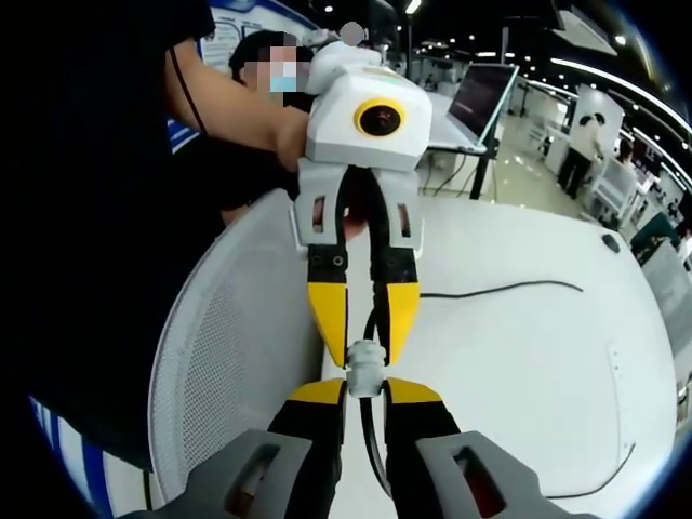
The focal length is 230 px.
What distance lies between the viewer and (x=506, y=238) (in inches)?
17.36

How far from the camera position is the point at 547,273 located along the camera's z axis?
372mm

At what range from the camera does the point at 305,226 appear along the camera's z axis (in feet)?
0.419

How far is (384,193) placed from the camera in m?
0.144

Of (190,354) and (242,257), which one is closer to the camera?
(190,354)

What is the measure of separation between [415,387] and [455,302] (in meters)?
0.286

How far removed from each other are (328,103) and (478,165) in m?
0.685

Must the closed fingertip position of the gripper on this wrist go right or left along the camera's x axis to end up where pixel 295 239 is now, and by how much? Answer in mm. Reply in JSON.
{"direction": "left", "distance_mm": 39}

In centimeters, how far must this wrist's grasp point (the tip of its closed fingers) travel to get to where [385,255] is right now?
7.1

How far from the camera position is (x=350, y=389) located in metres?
0.110

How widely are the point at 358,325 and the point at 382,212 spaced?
0.219 meters

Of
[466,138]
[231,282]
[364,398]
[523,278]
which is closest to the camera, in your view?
[364,398]

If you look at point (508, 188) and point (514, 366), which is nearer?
point (514, 366)

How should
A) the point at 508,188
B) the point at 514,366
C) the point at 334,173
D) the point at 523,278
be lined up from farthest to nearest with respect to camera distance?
the point at 508,188 > the point at 523,278 > the point at 514,366 > the point at 334,173

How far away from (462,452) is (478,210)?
22.64 inches

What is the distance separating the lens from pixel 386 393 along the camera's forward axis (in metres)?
0.093

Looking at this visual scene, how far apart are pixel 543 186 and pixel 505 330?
3208 mm

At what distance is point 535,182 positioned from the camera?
7.341 feet

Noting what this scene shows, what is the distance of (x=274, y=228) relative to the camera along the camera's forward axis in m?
0.297

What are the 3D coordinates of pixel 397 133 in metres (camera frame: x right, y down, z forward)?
(0.024, -0.079, 0.115)

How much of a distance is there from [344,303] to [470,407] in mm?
255

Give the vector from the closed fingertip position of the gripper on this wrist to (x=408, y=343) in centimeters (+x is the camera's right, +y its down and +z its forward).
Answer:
(6.8, 4.3, 17.9)

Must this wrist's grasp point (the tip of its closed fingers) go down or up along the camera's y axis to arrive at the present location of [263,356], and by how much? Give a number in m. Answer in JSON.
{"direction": "down", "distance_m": 0.048}

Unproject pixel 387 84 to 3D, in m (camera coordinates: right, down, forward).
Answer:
(0.016, -0.095, 0.089)

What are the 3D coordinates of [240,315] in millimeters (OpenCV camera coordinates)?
(-136, 54, 240)

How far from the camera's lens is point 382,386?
109 millimetres

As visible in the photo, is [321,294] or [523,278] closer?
[321,294]
